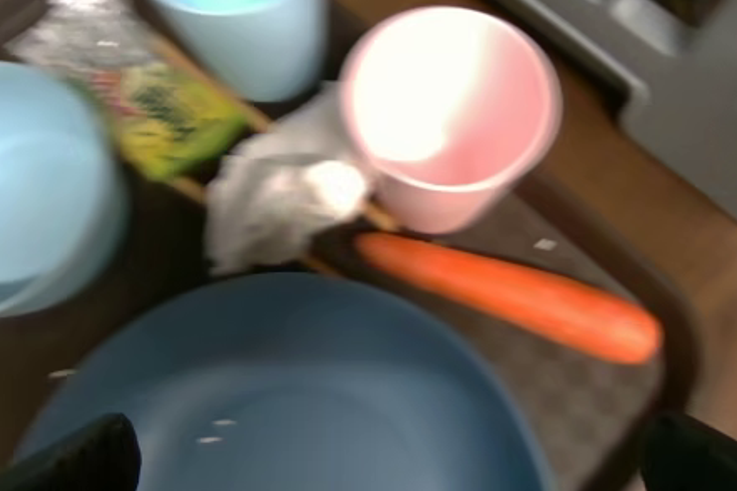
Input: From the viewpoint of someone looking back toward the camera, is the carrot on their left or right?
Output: left
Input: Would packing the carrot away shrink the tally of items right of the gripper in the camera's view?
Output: yes
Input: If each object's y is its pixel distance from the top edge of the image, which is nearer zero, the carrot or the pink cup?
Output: the pink cup
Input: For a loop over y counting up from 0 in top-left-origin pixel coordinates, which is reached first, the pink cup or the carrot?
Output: the pink cup
